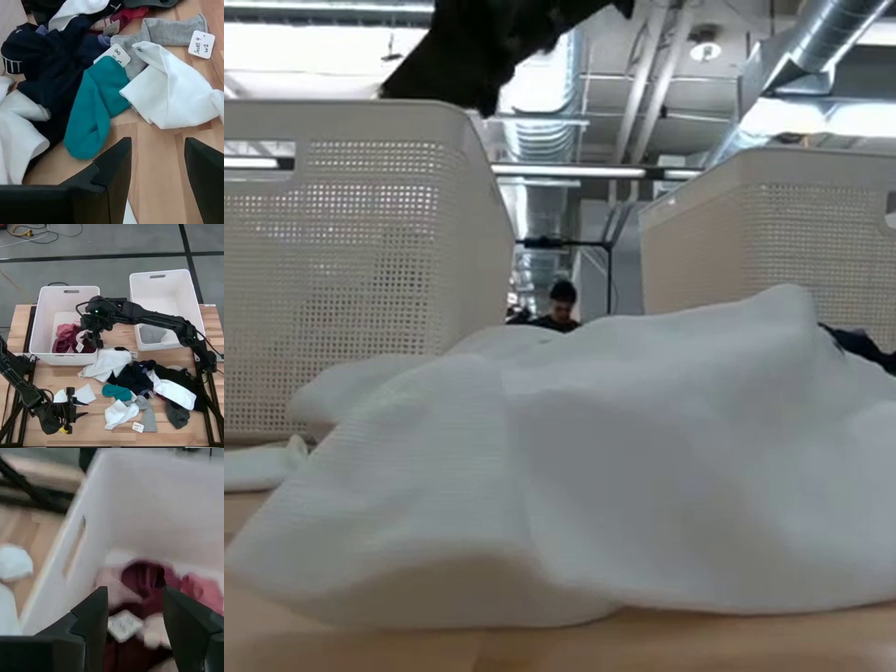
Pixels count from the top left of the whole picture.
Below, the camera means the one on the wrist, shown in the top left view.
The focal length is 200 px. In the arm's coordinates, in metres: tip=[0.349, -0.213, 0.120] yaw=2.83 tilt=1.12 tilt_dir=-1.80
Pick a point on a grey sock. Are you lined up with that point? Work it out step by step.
Grey sock: at (166, 31)
Where the gripper would land if lowered vertically: (171, 213)
Gap right in the image ≈ 0.024 m, after correcting for the viewing angle (in raw pixels, the point is left of the landing spot)
Gap up in the image ≈ 0.266 m
Image right, in the arm's axes = (cos(yaw), sin(yaw)) = (cos(2.83), sin(2.83)) = (-0.952, 0.307)
Image up, in the arm's axes = (-sin(yaw), cos(yaw)) = (-0.307, -0.952)
Move = gap right * image right + gap up * image up = 0.024 * (-0.952, 0.307) + 0.266 * (-0.307, -0.952) = (-0.105, -0.246) m
New position = tip + move = (0.349, -0.213) + (-0.105, -0.246) = (0.244, -0.459) m
Distance to move = sqrt((-0.105)^2 + (-0.246)^2) = 0.267 m
Lined up (within 0.02 m)? 0.267 >= 0.02, so no
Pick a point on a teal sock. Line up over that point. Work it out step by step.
Teal sock: at (95, 109)
Where the gripper would land if lowered vertically: (171, 213)
Gap right in the image ≈ -0.083 m
Gap up in the image ≈ 0.121 m
Image right, in the arm's axes = (cos(yaw), sin(yaw)) = (cos(2.83), sin(2.83)) = (-0.952, 0.307)
Image up, in the arm's axes = (-sin(yaw), cos(yaw)) = (-0.307, -0.952)
Move = gap right * image right + gap up * image up = -0.083 * (-0.952, 0.307) + 0.121 * (-0.307, -0.952) = (0.042, -0.141) m
New position = tip + move = (0.349, -0.213) + (0.042, -0.141) = (0.391, -0.354) m
Distance to move = sqrt(0.042^2 + (-0.141)^2) = 0.147 m
Lined up before the move (within 0.02 m)? 0.147 >= 0.02, so no
